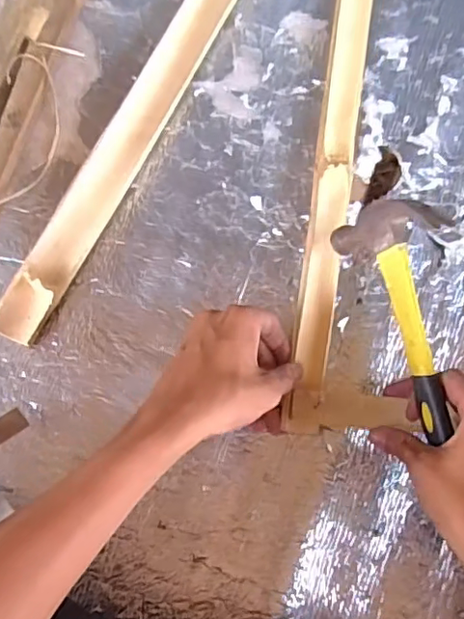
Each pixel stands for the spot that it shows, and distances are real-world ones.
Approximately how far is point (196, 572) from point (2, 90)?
45.4 centimetres

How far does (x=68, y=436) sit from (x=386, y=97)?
16.25 inches

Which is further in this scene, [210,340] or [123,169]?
[123,169]

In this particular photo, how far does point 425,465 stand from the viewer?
0.39 metres

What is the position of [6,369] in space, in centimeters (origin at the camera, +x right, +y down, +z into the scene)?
(-19.2, 5.3, 48.0)

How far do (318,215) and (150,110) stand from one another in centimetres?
17.8

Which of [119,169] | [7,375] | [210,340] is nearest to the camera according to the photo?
[210,340]

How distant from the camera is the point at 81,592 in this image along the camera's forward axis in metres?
0.42

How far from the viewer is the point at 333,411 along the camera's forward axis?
45.5 centimetres

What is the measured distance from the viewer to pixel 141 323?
490mm

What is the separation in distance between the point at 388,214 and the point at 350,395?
138 millimetres

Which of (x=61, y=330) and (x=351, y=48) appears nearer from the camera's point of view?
(x=61, y=330)

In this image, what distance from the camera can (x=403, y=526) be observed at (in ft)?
1.46

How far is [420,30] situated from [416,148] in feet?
0.38

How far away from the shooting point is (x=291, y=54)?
1.892ft

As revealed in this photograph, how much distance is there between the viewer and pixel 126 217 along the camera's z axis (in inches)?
20.68

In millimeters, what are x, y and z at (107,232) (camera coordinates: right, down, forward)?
(-110, -63, 520)

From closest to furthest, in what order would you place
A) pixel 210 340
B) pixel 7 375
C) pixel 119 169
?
pixel 210 340
pixel 7 375
pixel 119 169

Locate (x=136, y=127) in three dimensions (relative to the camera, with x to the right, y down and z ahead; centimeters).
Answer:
(-8.5, -15.4, 54.0)

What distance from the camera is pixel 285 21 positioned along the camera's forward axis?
0.59 meters

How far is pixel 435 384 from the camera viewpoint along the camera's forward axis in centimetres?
42.5

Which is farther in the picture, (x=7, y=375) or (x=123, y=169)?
(x=123, y=169)

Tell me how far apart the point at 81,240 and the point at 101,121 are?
0.12 meters
